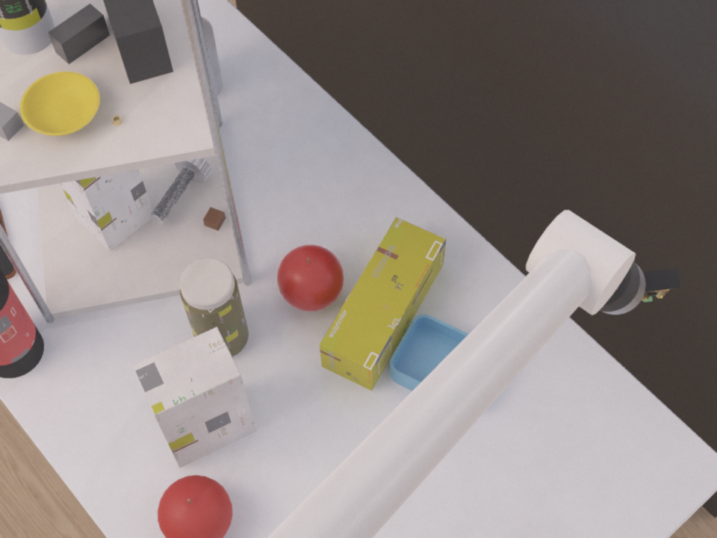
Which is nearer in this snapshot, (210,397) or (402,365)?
(210,397)

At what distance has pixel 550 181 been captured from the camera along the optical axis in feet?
5.538

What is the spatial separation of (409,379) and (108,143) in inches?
17.57

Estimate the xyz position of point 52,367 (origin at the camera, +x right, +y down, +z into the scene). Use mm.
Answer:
(-378, 121, 1373)

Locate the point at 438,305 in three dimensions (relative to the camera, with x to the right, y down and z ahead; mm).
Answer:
(101, 47, 1405)

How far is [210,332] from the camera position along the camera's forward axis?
1204 mm

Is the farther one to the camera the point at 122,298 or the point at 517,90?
the point at 517,90

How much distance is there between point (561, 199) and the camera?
1696 millimetres

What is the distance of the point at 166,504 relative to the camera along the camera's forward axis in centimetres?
121.6

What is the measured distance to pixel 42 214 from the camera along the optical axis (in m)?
1.464

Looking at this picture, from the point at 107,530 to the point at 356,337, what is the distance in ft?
1.186

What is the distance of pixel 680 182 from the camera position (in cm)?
142.8

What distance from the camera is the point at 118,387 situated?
1.358m

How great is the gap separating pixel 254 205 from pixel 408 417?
31.57 inches

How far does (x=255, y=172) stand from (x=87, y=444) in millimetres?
427

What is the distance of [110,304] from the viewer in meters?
1.403
